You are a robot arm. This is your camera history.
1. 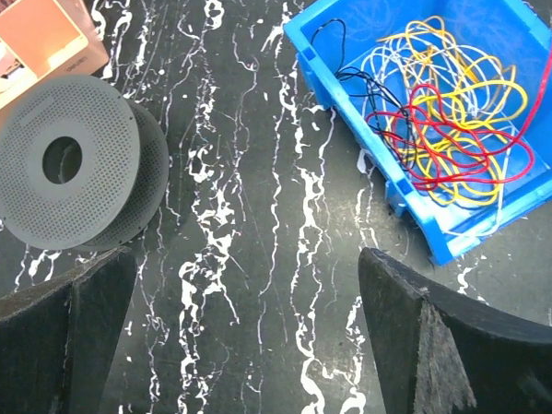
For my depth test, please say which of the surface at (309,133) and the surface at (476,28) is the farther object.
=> surface at (309,133)
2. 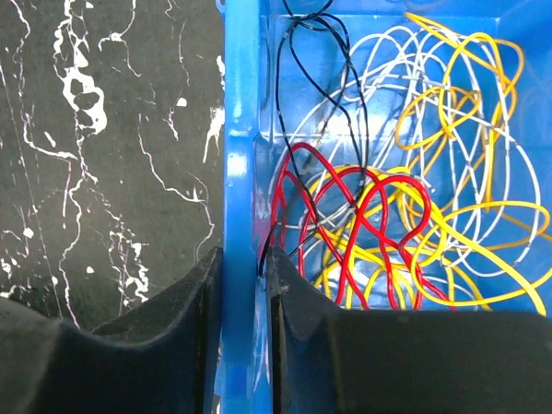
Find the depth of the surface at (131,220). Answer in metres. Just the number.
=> 0.256
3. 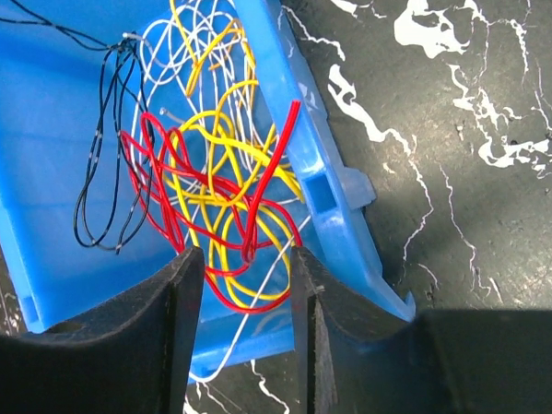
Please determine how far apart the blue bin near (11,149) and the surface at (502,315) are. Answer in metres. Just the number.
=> 0.214
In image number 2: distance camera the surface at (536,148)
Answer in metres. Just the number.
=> 0.193
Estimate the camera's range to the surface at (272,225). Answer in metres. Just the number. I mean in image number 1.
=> 0.435
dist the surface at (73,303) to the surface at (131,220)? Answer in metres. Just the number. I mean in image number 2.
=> 0.072
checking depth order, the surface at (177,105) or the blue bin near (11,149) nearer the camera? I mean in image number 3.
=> blue bin near (11,149)
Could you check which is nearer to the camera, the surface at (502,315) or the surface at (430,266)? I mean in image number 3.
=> surface at (502,315)
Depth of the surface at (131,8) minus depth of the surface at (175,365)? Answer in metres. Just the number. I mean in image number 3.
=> 0.144
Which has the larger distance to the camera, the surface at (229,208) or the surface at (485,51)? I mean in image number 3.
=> surface at (229,208)
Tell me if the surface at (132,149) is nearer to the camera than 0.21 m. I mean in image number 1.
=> nope
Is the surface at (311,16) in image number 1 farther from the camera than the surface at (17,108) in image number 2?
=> yep
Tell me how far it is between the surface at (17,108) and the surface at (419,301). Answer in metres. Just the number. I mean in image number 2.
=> 0.276
